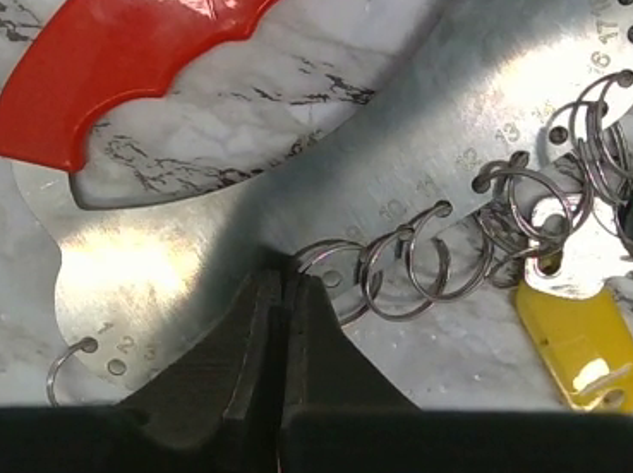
Camera-to-pixel 349,36 range, in cm?
14.4 centimetres.
Distance of pixel 251,348 from the lens, in cm?
9.8 centimetres.
Who's closer to the camera, pixel 462,400 or pixel 412,129?
Pixel 412,129.
how far away is pixel 225,377 from the camera in this shot
Answer in cm.
8.7 centimetres.
How much distance separates the camera from pixel 577,24, in cm?
14.0 centimetres.
Report the depth value at pixel 192,53. Answer in cm.
14.1 centimetres.
If you measured straight from pixel 412,129 to pixel 349,36 with a ruler, what would you get, in cm?
2.4 centimetres.
